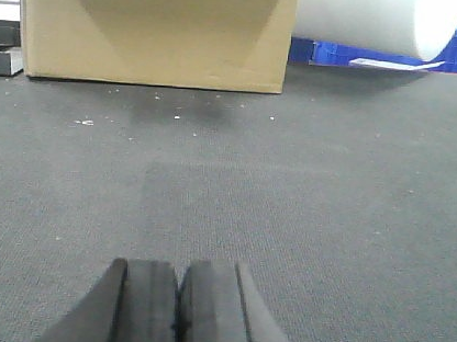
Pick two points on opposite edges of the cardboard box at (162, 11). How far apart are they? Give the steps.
Physical size: about 43.4 cm
Endpoints: (23, 3), (295, 19)
Size in the image = sqrt((295 - 23)^2 + (19 - 3)^2) = 272 px
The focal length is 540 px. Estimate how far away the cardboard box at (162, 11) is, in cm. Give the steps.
Distance = focal length * physical size / size in the image = 540 * 43.4 / 272 = 86.2 cm
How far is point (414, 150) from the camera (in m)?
0.693
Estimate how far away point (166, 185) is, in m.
0.533
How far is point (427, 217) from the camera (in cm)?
51.0
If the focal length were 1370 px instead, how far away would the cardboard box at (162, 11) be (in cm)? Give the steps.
Distance = focal length * physical size / size in the image = 1370 * 43.4 / 272 = 218.6 cm
